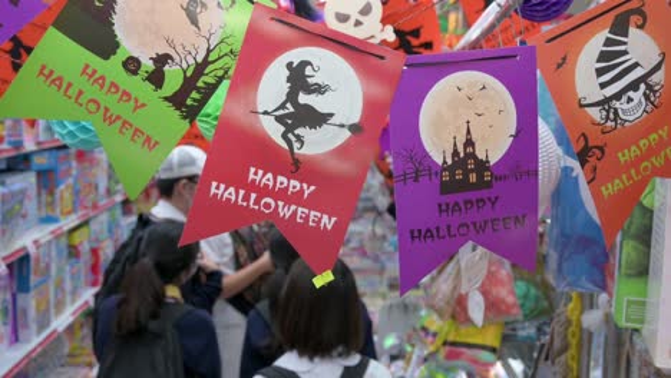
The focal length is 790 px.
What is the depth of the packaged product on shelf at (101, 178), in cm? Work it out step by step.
Endpoints: (100, 148), (103, 200)
Physical span ≈ 28.3 cm
Apparent span = √((103 - 100)² + (200 - 148)²) = 52 px
Distance = focal length × physical span / apparent span = 790 × 28.3 / 52 = 429.9 cm
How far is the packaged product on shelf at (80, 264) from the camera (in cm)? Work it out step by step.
Endpoints: (78, 226), (81, 293)
Physical span ≈ 32.4 cm
Apparent span = √((81 - 78)² + (293 - 226)²) = 67 px
Distance = focal length × physical span / apparent span = 790 × 32.4 / 67 = 382.0 cm
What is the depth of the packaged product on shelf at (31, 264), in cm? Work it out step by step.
Endpoints: (49, 242), (17, 291)
Physical span ≈ 22.3 cm
Apparent span = √((49 - 17)² + (291 - 242)²) = 59 px
Distance = focal length × physical span / apparent span = 790 × 22.3 / 59 = 298.6 cm
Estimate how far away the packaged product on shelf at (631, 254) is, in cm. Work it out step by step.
Endpoints: (650, 182), (639, 329)
Physical span ≈ 27.4 cm
Apparent span = √((650 - 639)² + (329 - 182)²) = 147 px
Distance = focal length × physical span / apparent span = 790 × 27.4 / 147 = 147.3 cm
